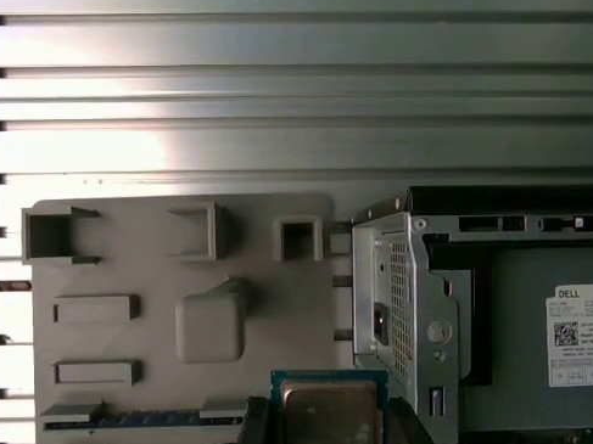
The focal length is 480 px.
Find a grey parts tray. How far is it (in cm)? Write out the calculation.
Position in the image: (144, 294)
Opposite edges: (36, 344), (333, 333)
Size in the image = √((333 - 36)² + (344 - 333)²) = 297 px
True size ≈ 21.6 cm
Distance from the camera = focal length × true size / size in the image = 480 × 21.6 / 297 = 34.9 cm
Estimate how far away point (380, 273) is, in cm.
33.1
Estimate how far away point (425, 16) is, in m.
0.364
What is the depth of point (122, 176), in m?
0.358
